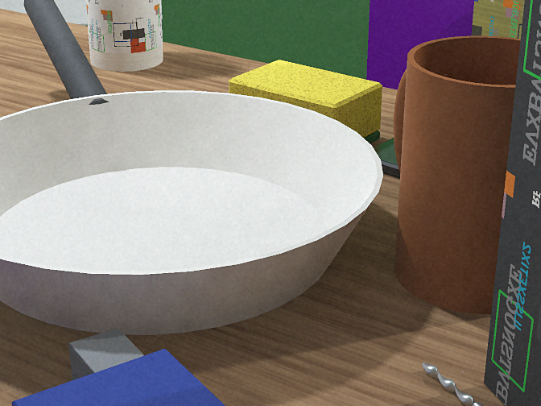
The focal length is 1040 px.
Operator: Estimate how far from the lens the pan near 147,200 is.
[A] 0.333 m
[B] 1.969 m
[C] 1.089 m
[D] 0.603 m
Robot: D
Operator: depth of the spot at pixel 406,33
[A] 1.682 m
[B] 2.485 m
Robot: B
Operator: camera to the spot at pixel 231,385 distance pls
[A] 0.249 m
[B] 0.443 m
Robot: B
